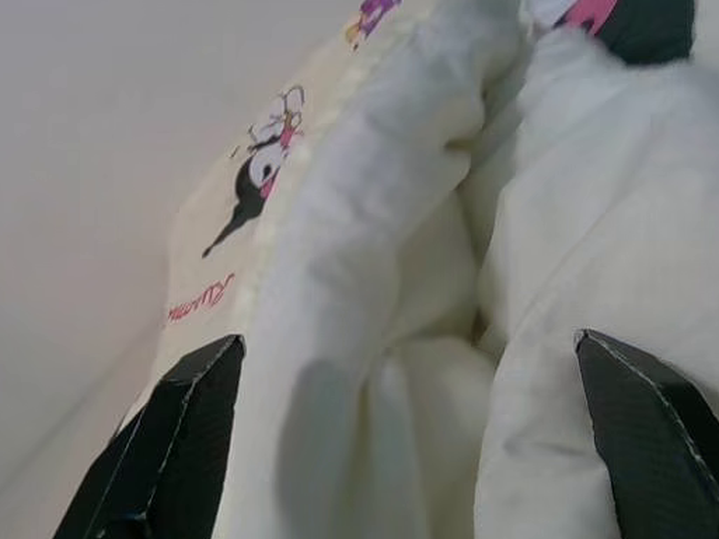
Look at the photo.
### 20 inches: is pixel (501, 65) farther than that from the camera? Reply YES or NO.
NO

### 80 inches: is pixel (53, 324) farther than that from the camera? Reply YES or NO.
NO

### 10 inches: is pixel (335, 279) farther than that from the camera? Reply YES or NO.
NO

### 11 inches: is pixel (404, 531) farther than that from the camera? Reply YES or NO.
NO

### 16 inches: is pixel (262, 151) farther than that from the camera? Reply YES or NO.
YES

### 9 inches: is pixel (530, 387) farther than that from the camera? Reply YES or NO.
NO

